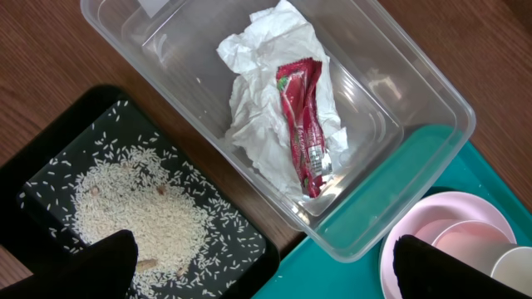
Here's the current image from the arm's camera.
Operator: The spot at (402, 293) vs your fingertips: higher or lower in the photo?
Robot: lower
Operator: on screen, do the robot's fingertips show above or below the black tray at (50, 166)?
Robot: below
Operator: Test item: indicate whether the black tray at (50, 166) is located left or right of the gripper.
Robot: left
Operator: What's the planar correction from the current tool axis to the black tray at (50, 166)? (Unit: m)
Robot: left: 0.241 m / down: 0.074 m
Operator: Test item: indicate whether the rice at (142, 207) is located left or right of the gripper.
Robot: left
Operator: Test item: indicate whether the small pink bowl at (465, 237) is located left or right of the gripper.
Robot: right
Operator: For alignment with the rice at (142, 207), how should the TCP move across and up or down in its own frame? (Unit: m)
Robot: left: 0.142 m / down: 0.121 m
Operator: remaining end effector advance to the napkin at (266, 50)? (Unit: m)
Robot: roughly 0.237 m
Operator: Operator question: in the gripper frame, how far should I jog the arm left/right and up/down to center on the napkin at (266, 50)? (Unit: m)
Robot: left: 0.001 m / up: 0.042 m
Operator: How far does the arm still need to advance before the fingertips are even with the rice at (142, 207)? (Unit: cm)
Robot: roughly 17.6 cm
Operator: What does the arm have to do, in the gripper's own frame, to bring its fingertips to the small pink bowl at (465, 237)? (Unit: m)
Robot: right: 0.226 m / down: 0.150 m / forward: 0.159 m
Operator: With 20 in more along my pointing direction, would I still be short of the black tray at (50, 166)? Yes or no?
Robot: no
